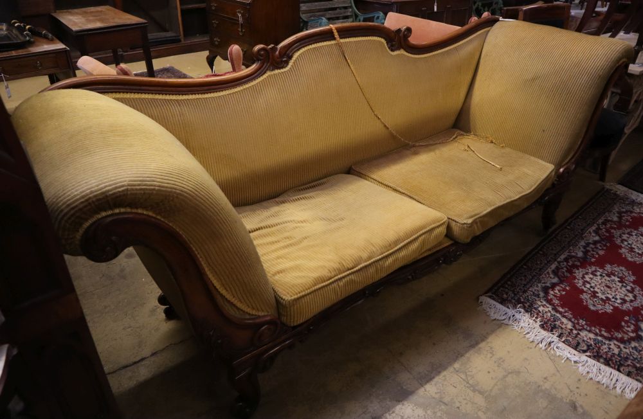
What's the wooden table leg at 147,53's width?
approx. 6 cm
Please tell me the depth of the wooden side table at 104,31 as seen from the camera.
approx. 394 cm
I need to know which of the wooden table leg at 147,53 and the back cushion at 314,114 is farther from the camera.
the wooden table leg
